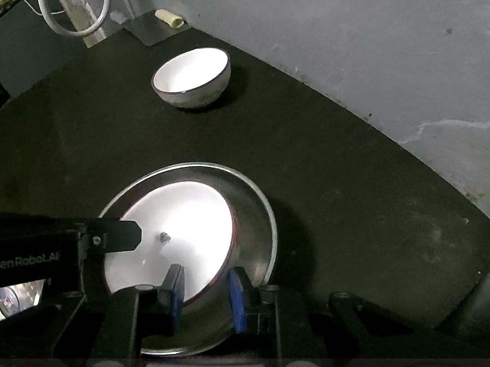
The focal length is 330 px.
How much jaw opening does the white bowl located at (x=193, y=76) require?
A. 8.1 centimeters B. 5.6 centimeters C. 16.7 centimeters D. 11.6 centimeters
A.

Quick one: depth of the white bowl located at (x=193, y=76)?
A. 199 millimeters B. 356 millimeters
B.

